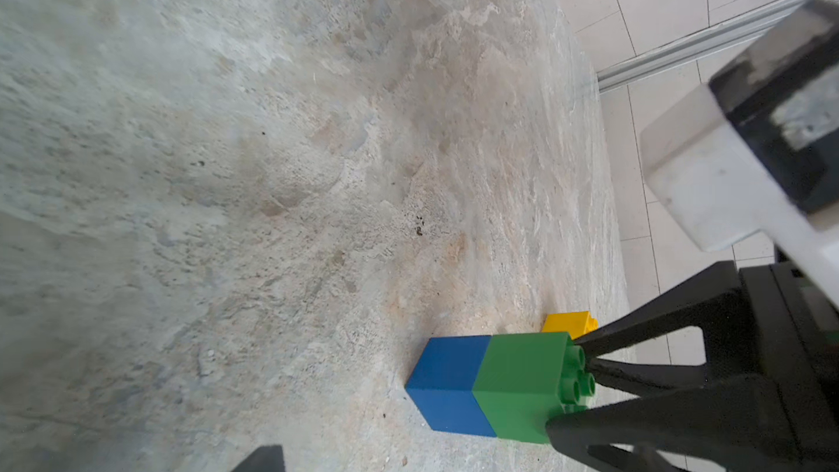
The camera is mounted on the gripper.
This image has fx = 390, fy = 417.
the small green brick @ 533,384 camera depth - 16cm
fingertips to the blue brick @ 440,384 - 8cm
the small green brick @ 533,384 L-R distance from jaws - right by 3cm
